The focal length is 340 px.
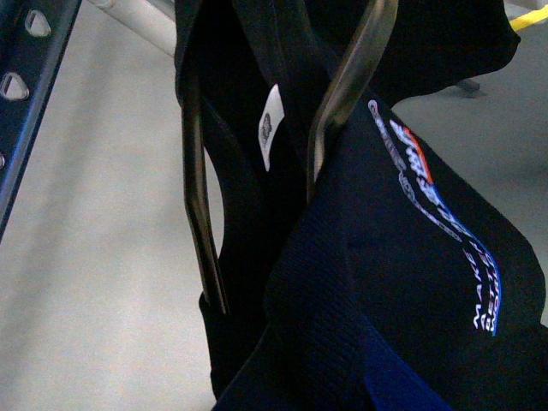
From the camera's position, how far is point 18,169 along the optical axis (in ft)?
0.836

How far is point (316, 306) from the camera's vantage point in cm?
6.4

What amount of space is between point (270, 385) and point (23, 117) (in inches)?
11.57

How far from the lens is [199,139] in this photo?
16.2 cm

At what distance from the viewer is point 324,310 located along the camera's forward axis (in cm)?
6.6

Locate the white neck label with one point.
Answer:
(270, 124)

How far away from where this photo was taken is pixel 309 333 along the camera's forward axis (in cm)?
6.3

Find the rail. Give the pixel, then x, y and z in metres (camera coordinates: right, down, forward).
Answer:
(26, 85), at (-0.191, -0.097, 0.262)

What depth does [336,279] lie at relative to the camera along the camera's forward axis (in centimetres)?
6.5

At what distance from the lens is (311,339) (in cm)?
6.3

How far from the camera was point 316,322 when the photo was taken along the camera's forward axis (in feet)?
0.208

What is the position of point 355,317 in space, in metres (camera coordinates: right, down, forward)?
(0.016, 0.020, 0.065)

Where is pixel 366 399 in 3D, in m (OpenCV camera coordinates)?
(0.016, 0.031, 0.056)
